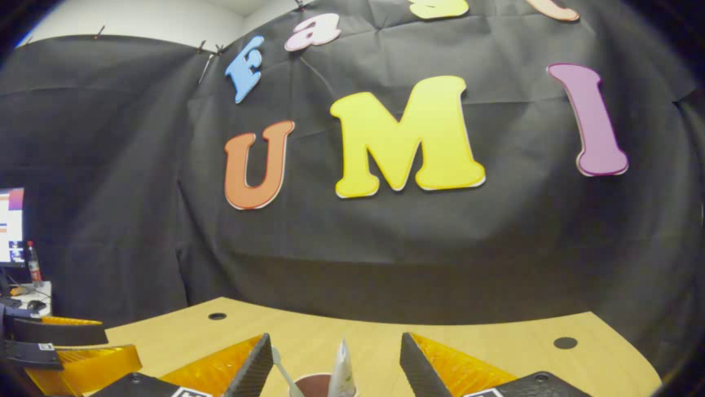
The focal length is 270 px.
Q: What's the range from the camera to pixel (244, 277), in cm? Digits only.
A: 73.6
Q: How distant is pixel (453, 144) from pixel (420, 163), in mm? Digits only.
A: 91
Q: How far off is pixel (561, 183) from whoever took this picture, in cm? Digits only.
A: 39.8
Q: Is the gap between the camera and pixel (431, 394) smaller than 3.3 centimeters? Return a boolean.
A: False
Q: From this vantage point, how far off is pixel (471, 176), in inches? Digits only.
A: 19.9
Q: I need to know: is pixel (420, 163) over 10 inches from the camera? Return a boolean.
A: True
